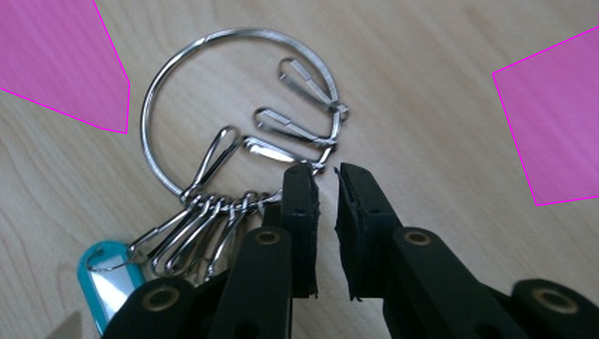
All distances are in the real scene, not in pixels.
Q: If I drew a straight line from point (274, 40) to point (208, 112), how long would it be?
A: 48 millimeters.
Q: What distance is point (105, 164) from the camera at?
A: 132 millimeters.
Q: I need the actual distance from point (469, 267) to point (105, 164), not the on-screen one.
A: 165 millimeters.
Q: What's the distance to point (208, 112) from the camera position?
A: 140 millimeters.
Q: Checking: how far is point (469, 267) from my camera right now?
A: 135 millimeters.
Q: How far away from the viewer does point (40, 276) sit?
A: 121 millimeters.
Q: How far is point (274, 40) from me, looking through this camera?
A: 149 millimeters.
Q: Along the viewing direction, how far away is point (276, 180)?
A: 136 millimeters.
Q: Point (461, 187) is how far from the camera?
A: 142 millimeters.
